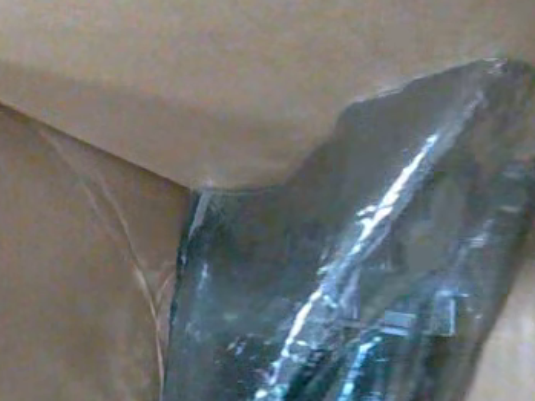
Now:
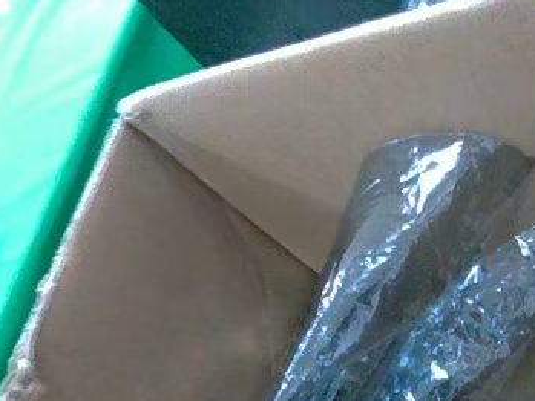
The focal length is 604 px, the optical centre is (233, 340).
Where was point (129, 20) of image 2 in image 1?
out of view
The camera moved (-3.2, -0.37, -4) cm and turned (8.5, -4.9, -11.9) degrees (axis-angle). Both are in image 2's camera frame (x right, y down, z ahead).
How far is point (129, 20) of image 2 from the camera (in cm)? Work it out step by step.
Match in image 1: out of view, so can't triangulate
Estimated depth ≈ 67.3 cm
